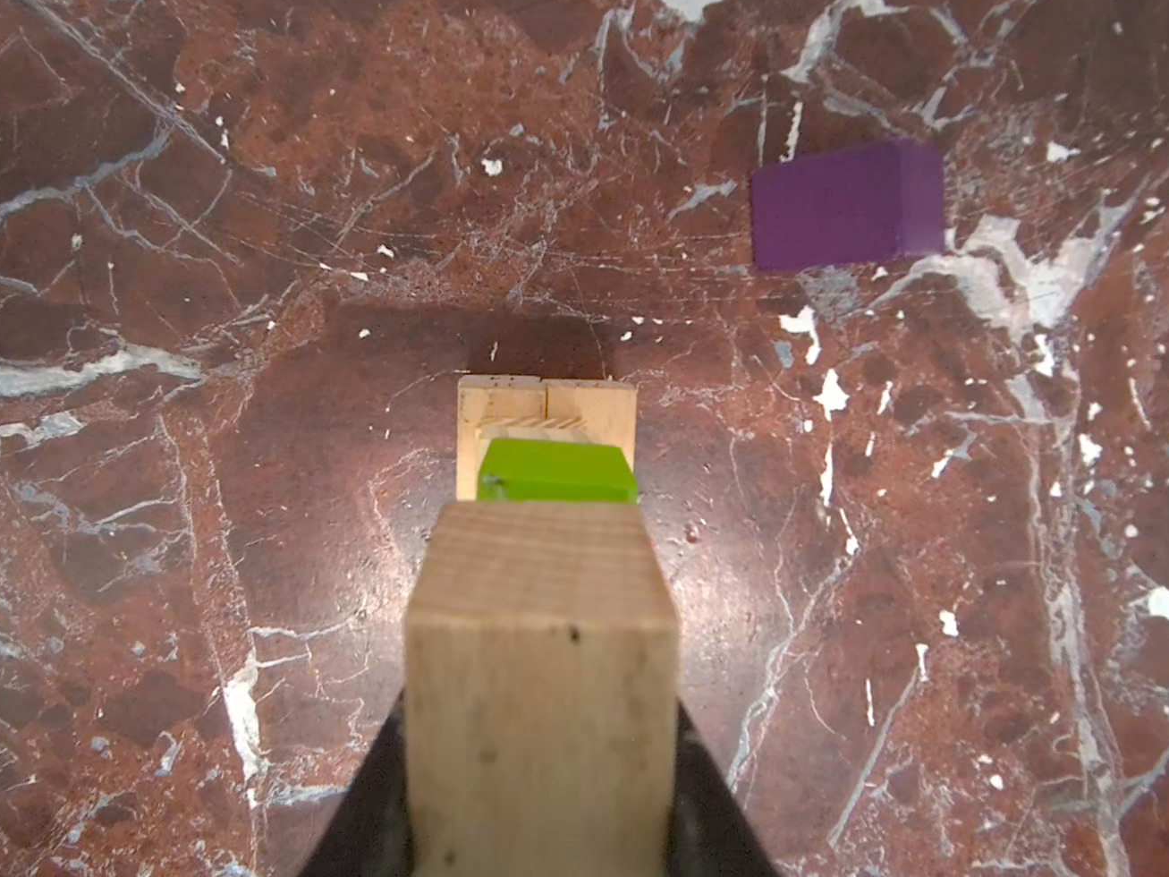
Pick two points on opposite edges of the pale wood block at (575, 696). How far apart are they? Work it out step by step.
Actual size ≈ 2.9 cm
Opposite edges: (405, 696), (675, 696)
Apparent size = 675 - 405 = 270 px
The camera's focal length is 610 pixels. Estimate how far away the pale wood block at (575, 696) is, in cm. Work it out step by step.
Distance = focal length · actual size / apparent size = 610 · 2.9 / 270 = 6.6 cm
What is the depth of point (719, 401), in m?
0.195
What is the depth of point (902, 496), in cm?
19.6
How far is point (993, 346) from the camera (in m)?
0.190
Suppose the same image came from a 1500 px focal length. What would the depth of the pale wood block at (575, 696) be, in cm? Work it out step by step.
Distance = focal length · actual size / apparent size = 1500 · 2.9 / 270 = 16.1 cm
